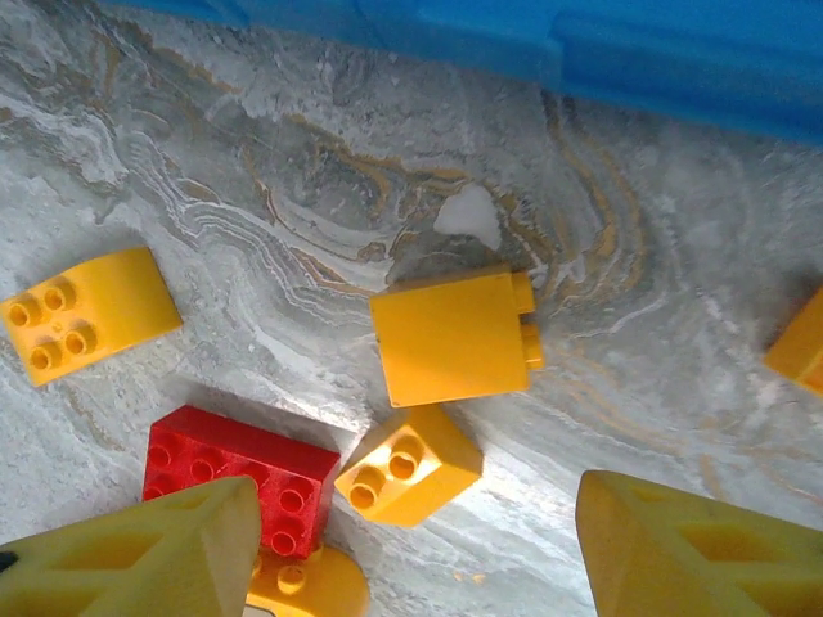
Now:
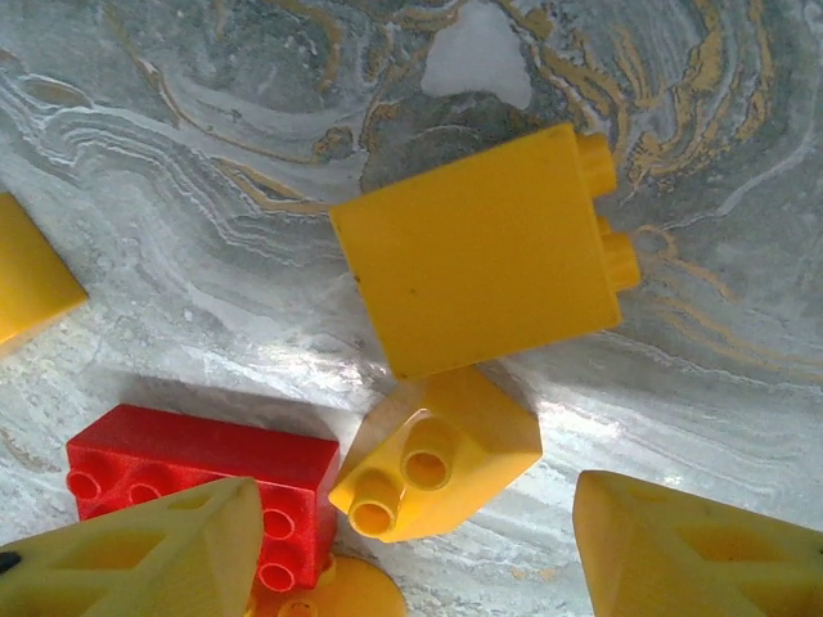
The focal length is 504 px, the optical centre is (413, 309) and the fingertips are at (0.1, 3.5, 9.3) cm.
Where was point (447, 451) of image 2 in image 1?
[418, 459]
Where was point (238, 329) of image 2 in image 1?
[285, 363]
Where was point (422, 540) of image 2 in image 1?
[389, 539]
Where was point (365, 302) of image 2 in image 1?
[381, 355]
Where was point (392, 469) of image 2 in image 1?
[380, 465]
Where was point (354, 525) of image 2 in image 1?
[348, 502]
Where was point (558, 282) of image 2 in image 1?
[495, 360]
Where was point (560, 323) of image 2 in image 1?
[494, 384]
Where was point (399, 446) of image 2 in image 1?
[387, 450]
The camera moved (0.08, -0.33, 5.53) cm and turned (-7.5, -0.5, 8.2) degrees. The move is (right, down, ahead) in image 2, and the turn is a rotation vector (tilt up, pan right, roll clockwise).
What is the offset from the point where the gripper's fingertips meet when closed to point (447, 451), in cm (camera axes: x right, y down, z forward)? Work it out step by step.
Same point in image 1: (418, 459)
Lens distortion: small
Without the rotation = (418, 459) rotated by (7.5, 0.5, -8.2) degrees = (438, 387)
Shift in y = 387 - 451 = -64 px
Pixels from centre = 387 - 309 = 78 px
Depth = (focal length * move down - pixels from centre * move ahead) / shift = (504 * (-0.33) - 78 * 5.53) / (-64) = (-166.32 - 431.34) / (-64) = -597.66 / (-64) = 9.3 cm
Right of the camera = (x - centre x) * depth / focal length = (447 - 413) * 9.3 / 504 = 0.6 cm
Down from the camera = (y - centre y) * depth / focal length = (451 - 309) * 9.3 / 504 = 2.6 cm
From the fingertips = (right, down, depth) - fingertips = (0.6, 2.6, 9.3) - (0.1, 3.5, 9.3) = (0.5, -0.9, 0.0) cm
Between the fingers? yes
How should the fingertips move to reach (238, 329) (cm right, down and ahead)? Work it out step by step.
Same point in image 1: (285, 363)
Lens distortion: small
Without the rotation = (285, 363) rotated by (7.5, 0.5, -8.2) degrees = (295, 314)
Shift in x = 295 - 238 = 57 px
Pixels from centre = 295 - 413 = -118 px
Depth = (focal length * move right - pixels from centre * move ahead) / shift = (504 * 0.08 - (-118) * 5.53) / 57 = (40.32 - (-652.54)) / 57 = 692.86 / 57 = 12.2 cm
Right of the camera = (x - centre x) * depth / focal length = (238 - 413) * 12.2 / 504 = -4.2 cm
Down from the camera = (y - centre y) * depth / focal length = (329 - 309) * 12.2 / 504 = 0.5 cm
From the fingertips = (right, down, depth) - fingertips = (-4.2, 0.5, 12.2) - (0.1, 3.5, 9.3) = (-4.3, -3.0, 2.9) cm
Between the fingers? no
